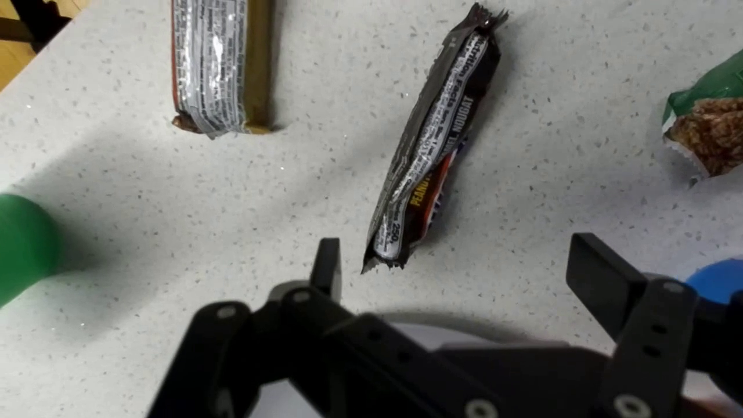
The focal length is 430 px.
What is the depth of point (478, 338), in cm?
25.2
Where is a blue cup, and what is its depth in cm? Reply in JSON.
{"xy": [720, 279], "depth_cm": 21.8}
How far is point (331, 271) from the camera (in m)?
0.131
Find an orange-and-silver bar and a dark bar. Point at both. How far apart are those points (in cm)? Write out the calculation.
Orange-and-silver bar: pixel (215, 64), depth ≈ 19.8 cm
Dark bar: pixel (429, 146), depth ≈ 19.8 cm
Gap in the image plane ≈ 10.7 cm
Depth gap = 19.8 − 19.8 = 0.0 cm
Total distance = √(gap in the image plane² + depth gap²) = √(10.7² + 0.0²) = 10.7 cm
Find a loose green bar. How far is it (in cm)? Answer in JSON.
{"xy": [717, 115], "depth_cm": 18.8}
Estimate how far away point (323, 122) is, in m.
0.227
